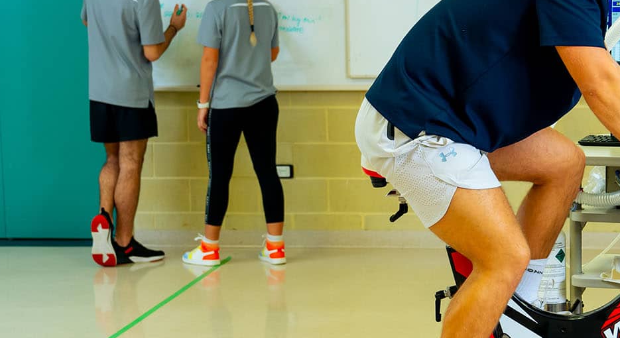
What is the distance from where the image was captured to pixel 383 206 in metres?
5.72

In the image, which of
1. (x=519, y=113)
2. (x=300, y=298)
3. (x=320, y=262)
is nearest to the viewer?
(x=519, y=113)

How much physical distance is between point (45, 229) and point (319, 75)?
1.94m

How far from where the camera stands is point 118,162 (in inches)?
221

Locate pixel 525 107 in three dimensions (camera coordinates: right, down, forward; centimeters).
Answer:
(45, -13, 209)

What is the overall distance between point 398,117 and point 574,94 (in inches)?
16.0

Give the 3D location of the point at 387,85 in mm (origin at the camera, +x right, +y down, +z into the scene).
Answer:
(163, -175, 2134)

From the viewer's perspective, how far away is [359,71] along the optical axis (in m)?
5.58

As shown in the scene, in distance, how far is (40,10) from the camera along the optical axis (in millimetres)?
6118

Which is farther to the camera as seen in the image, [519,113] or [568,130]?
[568,130]

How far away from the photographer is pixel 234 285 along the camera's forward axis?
4.92m

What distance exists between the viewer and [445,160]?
206 centimetres

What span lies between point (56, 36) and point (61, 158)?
2.31 ft

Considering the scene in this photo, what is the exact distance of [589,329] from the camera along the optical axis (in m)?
2.13

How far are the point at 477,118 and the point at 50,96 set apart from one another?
4490 mm

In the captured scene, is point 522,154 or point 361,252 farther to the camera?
point 361,252

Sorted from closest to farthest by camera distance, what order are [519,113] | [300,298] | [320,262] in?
[519,113], [300,298], [320,262]

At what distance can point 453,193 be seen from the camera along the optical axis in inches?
81.2

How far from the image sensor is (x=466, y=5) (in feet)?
6.77

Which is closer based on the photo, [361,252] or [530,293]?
[530,293]

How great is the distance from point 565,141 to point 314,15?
3.49 metres

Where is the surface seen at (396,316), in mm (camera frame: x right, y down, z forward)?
(358, 612, 4189)

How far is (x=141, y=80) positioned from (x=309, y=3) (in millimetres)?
978
